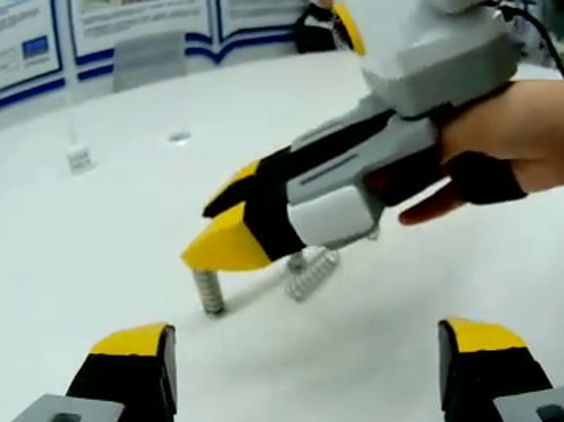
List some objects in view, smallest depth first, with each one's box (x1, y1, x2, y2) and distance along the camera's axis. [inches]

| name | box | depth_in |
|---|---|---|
| metal spring | [193, 271, 226, 315] | 7.9 |
| metal spring | [285, 248, 339, 303] | 9.8 |
| gray chair | [113, 33, 186, 92] | 63.7 |

